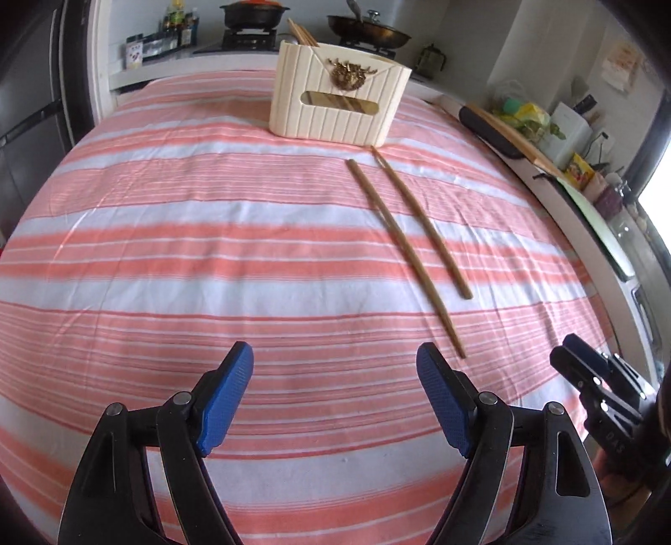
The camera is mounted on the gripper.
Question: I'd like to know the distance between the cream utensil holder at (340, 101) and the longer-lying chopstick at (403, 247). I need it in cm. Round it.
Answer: 20cm

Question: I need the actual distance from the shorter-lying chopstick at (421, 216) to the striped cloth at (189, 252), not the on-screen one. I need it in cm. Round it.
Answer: 21cm

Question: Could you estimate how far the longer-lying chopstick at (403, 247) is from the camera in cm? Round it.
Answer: 21cm

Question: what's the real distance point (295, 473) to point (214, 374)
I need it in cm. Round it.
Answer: 7cm

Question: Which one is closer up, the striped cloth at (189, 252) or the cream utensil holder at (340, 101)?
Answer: the striped cloth

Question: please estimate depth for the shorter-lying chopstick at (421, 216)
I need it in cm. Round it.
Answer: 25cm

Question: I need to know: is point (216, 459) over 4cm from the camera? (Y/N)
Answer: Y

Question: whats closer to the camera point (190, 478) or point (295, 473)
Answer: point (190, 478)

